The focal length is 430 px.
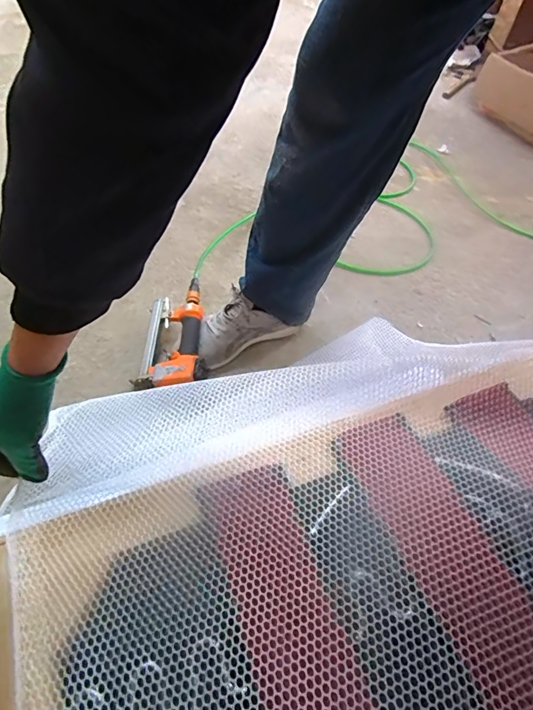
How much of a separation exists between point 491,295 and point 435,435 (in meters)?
0.72

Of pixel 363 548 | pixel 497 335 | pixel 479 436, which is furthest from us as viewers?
pixel 497 335

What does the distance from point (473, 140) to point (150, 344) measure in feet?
4.67

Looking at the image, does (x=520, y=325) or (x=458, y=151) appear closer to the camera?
(x=520, y=325)

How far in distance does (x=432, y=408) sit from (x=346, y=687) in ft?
0.96

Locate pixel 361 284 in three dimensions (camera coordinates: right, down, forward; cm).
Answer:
(22.4, -16.8, 101.7)

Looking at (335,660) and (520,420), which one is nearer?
(335,660)

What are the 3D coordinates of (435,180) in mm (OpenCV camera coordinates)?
(523, -543, 1332)

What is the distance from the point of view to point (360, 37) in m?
0.42

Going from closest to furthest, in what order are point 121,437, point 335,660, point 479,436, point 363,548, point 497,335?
point 335,660, point 363,548, point 479,436, point 121,437, point 497,335

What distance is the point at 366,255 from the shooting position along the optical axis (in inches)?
42.52

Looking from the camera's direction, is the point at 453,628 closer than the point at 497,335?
Yes

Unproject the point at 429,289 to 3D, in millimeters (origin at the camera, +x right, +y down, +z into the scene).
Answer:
(388, -157, 1026)

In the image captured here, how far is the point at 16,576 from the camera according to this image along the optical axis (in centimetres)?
39.3

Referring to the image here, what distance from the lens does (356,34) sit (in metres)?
0.41

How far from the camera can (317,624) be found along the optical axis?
36.3 centimetres

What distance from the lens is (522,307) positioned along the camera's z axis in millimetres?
1044

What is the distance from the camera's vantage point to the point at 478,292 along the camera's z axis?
105.3cm

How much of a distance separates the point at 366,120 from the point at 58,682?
612 millimetres

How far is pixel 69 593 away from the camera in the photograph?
385 mm

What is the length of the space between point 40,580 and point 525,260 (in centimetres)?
127.8

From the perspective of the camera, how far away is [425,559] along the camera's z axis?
1.290 feet

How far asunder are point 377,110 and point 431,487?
1.352ft
